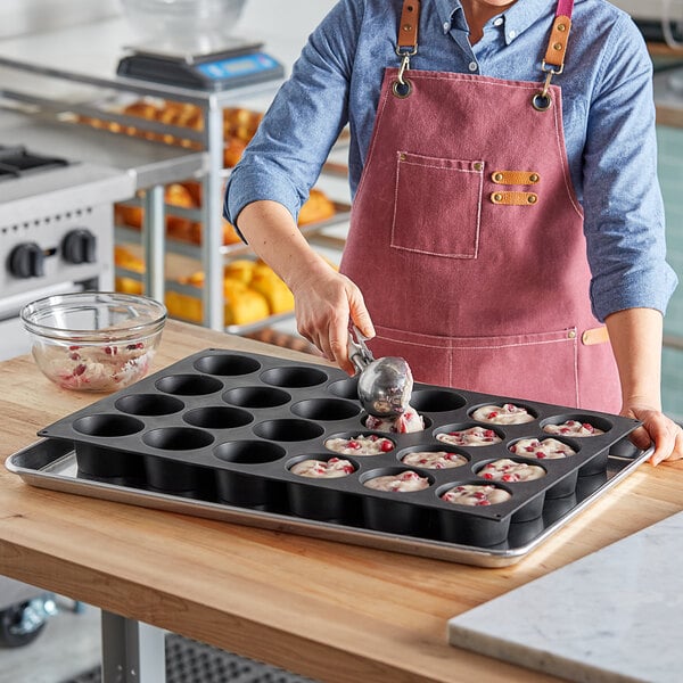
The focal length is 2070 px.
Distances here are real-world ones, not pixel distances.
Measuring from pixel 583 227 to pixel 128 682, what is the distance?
1.00 metres

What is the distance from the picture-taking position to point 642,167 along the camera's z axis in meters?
3.02

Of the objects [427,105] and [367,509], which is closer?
[367,509]

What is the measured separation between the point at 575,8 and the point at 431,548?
1.22 m

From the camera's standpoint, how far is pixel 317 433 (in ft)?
8.34

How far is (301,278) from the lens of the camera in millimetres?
2763

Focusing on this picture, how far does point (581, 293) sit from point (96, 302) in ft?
2.52

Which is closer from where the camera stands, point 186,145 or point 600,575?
point 600,575

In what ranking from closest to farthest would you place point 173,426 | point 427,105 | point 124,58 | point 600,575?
point 600,575
point 173,426
point 427,105
point 124,58

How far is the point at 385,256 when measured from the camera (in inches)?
131

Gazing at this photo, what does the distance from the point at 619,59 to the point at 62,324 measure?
93 centimetres

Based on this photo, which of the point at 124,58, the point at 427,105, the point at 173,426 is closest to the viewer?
the point at 173,426

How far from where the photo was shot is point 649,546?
7.31ft

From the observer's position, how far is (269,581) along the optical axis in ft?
7.06

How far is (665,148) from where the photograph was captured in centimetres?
597

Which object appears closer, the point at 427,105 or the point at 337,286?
the point at 337,286

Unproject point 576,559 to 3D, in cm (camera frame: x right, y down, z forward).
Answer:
(25, 23, 223)

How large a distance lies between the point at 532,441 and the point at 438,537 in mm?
259

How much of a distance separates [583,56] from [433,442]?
0.88 m

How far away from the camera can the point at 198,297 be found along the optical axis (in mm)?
5332

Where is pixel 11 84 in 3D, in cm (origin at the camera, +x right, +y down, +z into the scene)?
(-92, -72, 578)

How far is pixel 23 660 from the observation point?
463cm

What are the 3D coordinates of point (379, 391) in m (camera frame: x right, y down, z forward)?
(0.05, 0.06, 2.53)
